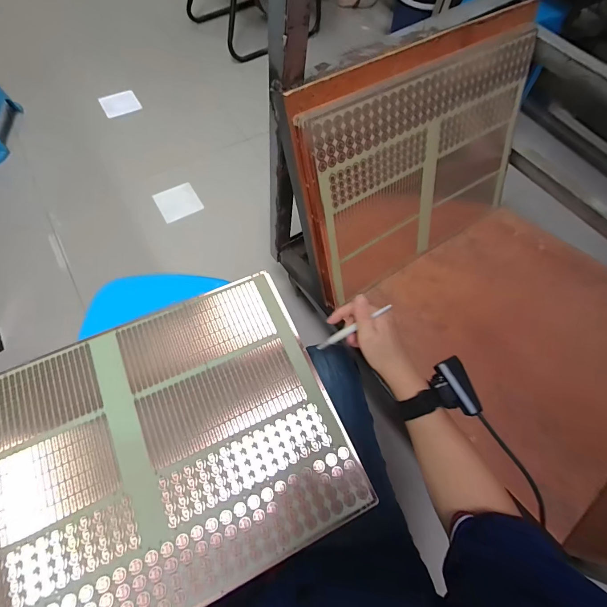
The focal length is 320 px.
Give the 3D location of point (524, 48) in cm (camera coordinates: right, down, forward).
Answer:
(44.2, -51.2, 64.7)

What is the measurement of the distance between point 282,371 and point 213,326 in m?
0.140

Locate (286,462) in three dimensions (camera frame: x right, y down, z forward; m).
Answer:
(-0.025, 0.228, 0.464)

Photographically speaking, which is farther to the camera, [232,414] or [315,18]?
[315,18]

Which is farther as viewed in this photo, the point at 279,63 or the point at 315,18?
the point at 315,18

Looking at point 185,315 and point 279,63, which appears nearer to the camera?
point 279,63

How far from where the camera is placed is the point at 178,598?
0.399 metres

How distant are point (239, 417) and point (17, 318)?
961 millimetres

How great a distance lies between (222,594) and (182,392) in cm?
25.9

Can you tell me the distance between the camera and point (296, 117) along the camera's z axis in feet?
1.593

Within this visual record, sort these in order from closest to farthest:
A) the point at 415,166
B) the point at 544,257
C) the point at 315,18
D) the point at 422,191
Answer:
the point at 415,166 < the point at 422,191 < the point at 544,257 < the point at 315,18

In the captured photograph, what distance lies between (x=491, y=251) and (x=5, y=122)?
6.053 feet

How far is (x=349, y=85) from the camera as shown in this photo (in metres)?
0.508

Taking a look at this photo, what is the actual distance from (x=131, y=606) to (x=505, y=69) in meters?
1.077

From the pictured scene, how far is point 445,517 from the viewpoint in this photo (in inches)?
15.03

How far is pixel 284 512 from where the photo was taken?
1.449ft

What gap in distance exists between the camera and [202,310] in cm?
55.6

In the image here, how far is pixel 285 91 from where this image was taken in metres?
0.472

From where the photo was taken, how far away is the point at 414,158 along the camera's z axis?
647 millimetres

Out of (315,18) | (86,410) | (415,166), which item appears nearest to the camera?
(86,410)

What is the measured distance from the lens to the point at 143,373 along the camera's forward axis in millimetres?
505

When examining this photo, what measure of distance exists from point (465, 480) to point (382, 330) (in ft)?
0.630

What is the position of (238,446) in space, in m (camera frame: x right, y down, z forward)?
(-0.095, 0.209, 0.472)
